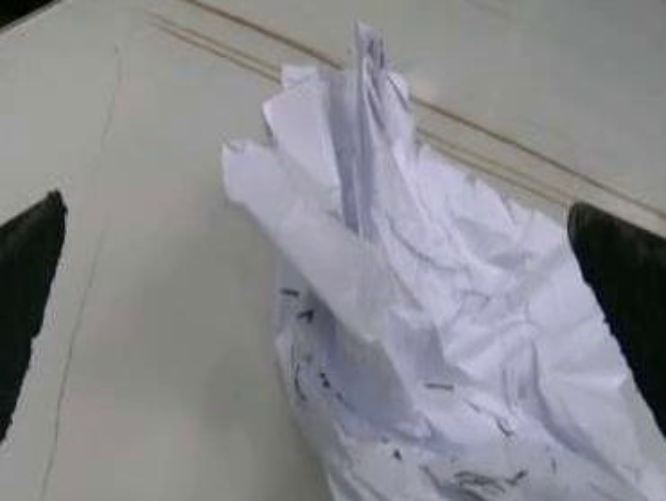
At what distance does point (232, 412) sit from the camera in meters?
0.17

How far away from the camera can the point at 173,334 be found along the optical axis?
0.18m

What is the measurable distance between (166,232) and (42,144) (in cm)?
6.2

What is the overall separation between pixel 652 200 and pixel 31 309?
301 mm

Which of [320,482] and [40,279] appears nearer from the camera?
[40,279]

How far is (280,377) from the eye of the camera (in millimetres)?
187

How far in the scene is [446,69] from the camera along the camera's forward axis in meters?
0.35

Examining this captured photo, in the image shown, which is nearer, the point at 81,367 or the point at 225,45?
the point at 81,367

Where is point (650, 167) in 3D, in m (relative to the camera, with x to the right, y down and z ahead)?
(0.165, -0.033, 0.330)

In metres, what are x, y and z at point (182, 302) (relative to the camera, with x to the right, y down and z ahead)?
(-0.052, 0.013, 0.194)

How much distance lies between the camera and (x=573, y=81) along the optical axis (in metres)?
0.38

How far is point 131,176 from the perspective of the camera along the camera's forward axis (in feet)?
0.73

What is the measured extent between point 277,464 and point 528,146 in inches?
8.03

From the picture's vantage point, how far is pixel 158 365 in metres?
0.18

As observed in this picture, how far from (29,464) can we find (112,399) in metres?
0.03

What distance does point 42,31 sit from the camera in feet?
0.88

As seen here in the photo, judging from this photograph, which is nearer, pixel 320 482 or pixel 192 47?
pixel 320 482

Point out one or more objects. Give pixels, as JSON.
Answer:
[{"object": "crumpled white paper", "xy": [438, 347]}]
